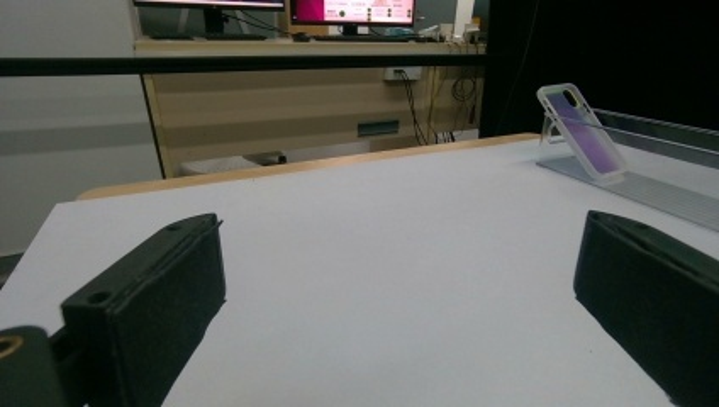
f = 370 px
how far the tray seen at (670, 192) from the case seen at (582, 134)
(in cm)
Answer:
11.6 cm
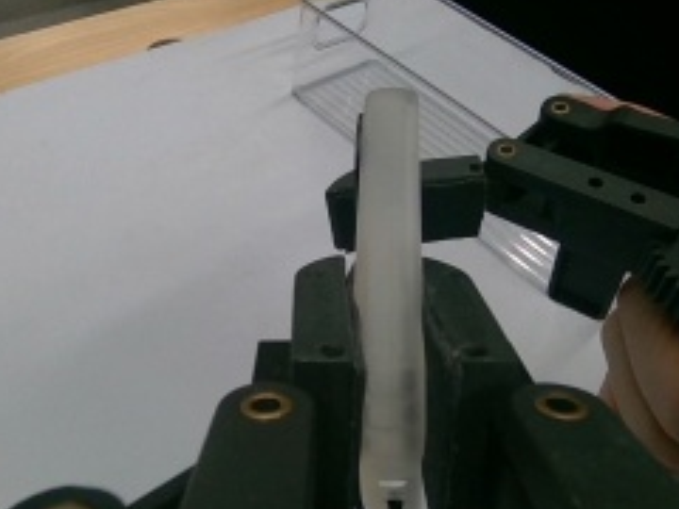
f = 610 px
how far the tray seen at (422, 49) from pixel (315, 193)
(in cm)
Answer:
21.7 cm
